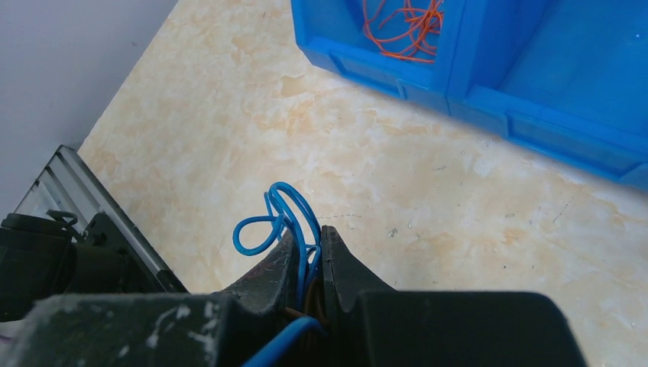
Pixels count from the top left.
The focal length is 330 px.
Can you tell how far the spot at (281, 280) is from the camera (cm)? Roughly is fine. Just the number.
8
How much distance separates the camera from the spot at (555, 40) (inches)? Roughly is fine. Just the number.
10
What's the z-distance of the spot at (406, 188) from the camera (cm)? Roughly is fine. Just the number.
27
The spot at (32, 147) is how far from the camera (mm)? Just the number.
527
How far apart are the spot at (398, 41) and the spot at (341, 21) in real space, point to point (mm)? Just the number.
58
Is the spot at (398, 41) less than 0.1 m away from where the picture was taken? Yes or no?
No.
